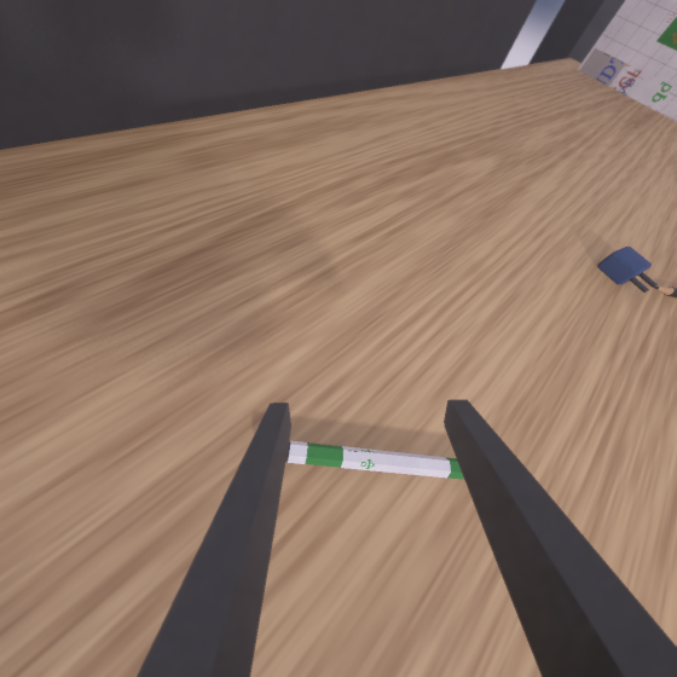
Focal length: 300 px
The depth of the point at <209, 439> is 0.145 m.
The pencil @ <372, 459> lies at a distance from the charger @ <626, 267> of about 0.312 m.
The charger @ <626, 267> appears at a camera distance of 0.277 m.
Between the point at <180, 150> and the pencil @ <372, 459>, the one lying at greater depth is the point at <180, 150>.
